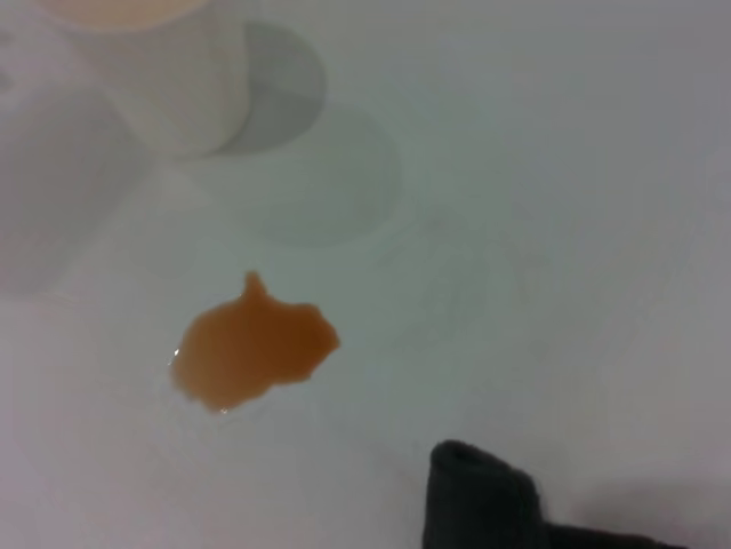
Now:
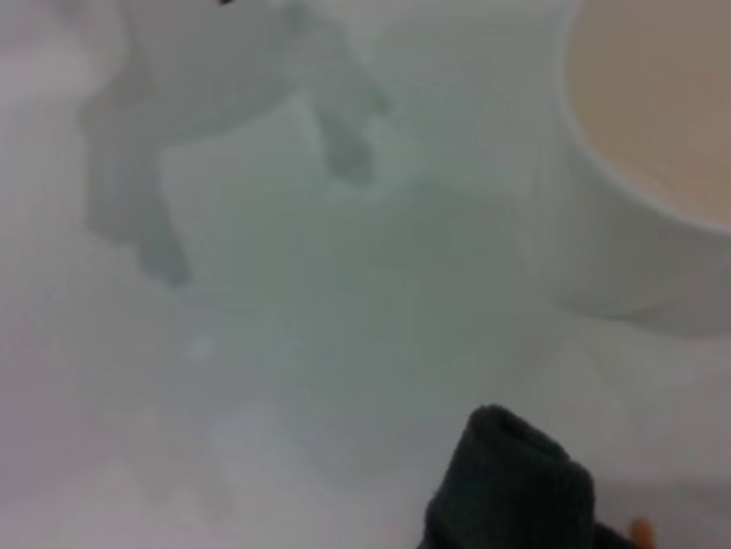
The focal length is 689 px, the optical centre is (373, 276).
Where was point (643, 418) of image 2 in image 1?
[253, 221]
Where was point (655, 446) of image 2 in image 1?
[264, 237]
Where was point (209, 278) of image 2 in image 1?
out of view
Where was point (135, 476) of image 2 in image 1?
out of view
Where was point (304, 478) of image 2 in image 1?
[6, 342]
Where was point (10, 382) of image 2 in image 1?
out of view
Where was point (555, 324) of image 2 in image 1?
[179, 181]
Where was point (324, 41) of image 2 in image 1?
out of view
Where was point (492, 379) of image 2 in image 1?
[139, 232]
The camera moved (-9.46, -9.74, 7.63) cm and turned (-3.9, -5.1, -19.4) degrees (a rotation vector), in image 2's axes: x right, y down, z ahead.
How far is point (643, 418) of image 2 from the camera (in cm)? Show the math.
Match in image 1: (253, 221)
Lens distortion: small
With the camera's turn undone = (253, 221) rotated by (3.9, 5.1, 19.4) degrees = (346, 149)
Parallax in x = 346 − 643 = -297 px
Pixels from centre = 346 − 373 = -27 px
Depth = (focal length × move right − pixels from centre × move ahead) ÷ parallax = (689 × (-9.46) − (-27) × 7.63) ÷ (-297) = (-6517.94 − (-206.01)) ÷ (-297) = -6311.93 ÷ (-297) = 21.3 cm
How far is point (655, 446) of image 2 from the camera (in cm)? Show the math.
Match in image 1: (264, 237)
Lens distortion: small
With the camera's turn undone = (264, 237) rotated by (3.9, 5.1, 19.4) degrees = (351, 167)
Parallax in x = 351 − 655 = -304 px
Pixels from centre = 351 − 373 = -22 px
Depth = (focal length × move right − pixels from centre × move ahead) ÷ parallax = (689 × (-9.46) − (-22) × 7.63) ÷ (-304) = (-6517.94 − (-167.86)) ÷ (-304) = -6350.08 ÷ (-304) = 20.9 cm
